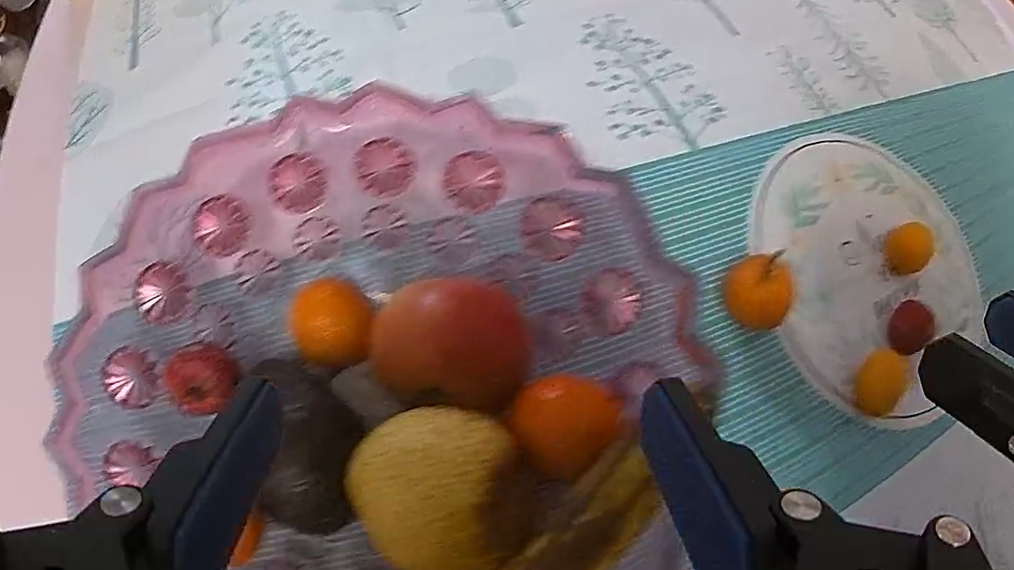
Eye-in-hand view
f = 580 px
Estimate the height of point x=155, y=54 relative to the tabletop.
It's 0 mm up.
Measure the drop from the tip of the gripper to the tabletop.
The tips are 140 mm up.
